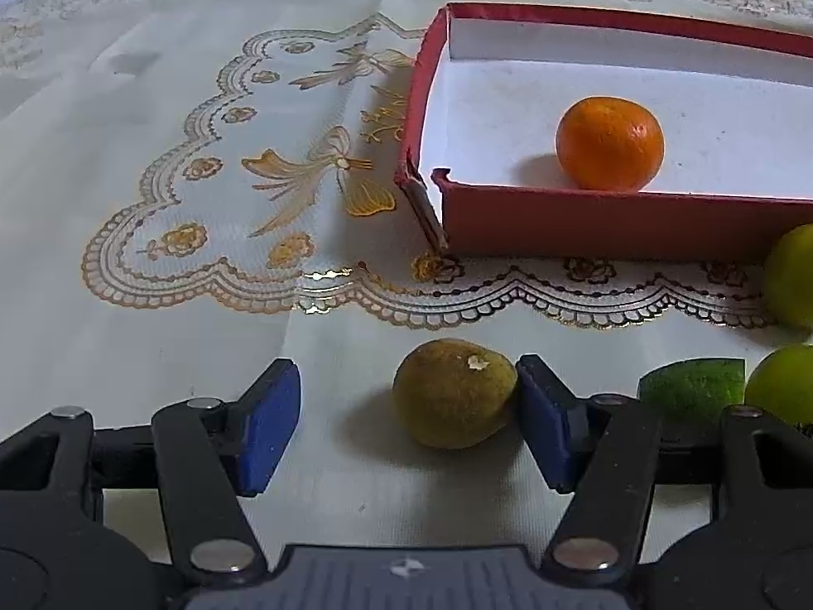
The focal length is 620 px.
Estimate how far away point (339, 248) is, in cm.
21.7
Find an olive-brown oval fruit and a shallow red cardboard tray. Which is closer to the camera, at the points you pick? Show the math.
Olive-brown oval fruit: at (454, 392), depth: about 13.7 cm
Shallow red cardboard tray: at (661, 225), depth: about 19.1 cm
Compare the depths: 13.7 < 19.1
Closer: olive-brown oval fruit
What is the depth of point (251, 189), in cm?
25.3
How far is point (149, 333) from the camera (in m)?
0.18
